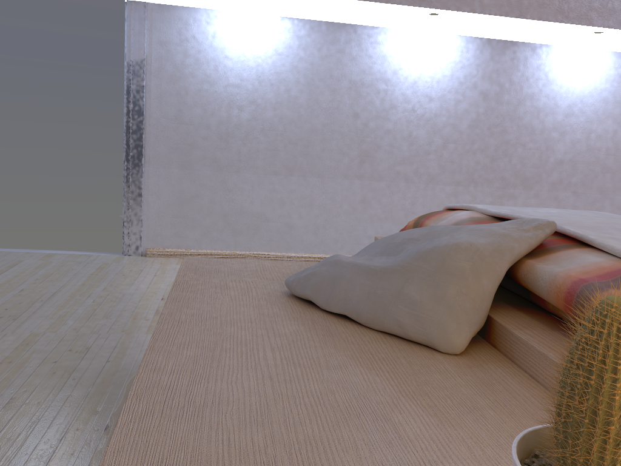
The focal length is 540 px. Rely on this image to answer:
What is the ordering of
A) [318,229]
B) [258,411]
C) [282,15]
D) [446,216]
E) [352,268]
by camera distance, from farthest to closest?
1. [318,229]
2. [282,15]
3. [446,216]
4. [352,268]
5. [258,411]

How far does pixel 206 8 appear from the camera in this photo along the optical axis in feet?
9.04

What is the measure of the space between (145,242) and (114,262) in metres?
0.22

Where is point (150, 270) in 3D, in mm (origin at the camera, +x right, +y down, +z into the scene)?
(-787, 183, 2639)

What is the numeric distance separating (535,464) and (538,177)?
3012 mm

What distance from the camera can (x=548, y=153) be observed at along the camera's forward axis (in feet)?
10.4

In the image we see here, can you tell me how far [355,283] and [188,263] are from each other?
1.95 ft

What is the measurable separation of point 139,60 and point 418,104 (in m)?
1.51

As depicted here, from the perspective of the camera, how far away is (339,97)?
2928 mm

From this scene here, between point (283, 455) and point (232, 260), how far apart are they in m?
1.03

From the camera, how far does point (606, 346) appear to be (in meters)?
0.36

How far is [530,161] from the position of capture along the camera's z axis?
315cm

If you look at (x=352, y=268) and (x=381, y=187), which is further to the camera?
(x=381, y=187)

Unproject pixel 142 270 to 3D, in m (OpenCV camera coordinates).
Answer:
(-0.82, 0.18, 2.62)

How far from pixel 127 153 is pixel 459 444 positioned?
2.52 m

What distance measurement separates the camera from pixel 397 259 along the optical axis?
1132 millimetres

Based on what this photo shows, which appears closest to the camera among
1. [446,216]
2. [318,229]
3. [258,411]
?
[258,411]

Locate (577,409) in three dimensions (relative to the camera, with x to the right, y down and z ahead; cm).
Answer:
(19, 12, 38)

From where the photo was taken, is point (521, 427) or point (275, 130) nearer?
point (521, 427)

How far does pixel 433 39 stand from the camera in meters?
2.95

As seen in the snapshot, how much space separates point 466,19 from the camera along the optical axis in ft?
9.42

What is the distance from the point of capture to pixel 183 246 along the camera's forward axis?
2.95 m

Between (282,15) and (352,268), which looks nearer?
(352,268)
